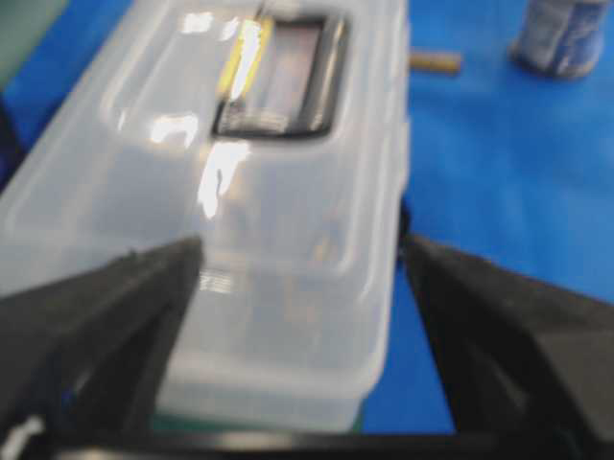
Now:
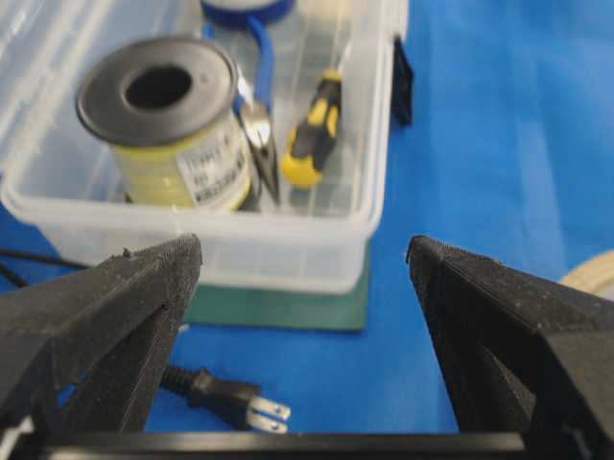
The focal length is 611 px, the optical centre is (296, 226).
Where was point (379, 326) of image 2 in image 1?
out of view
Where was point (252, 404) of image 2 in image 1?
out of view
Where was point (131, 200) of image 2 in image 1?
hidden
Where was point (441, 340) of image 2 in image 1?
on the gripper
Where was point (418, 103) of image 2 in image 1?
hidden
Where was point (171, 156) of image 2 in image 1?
hidden
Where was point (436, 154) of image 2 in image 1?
hidden
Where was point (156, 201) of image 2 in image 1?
hidden
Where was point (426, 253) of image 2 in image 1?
on the gripper
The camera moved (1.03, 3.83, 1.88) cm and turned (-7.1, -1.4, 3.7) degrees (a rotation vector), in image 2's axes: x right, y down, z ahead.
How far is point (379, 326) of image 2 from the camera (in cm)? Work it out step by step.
Same point in image 1: out of view, so can't triangulate
Estimated depth ≈ 32.9 cm
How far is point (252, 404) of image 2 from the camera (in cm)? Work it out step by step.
Same point in image 1: out of view, so can't triangulate
Estimated depth ≈ 29.7 cm
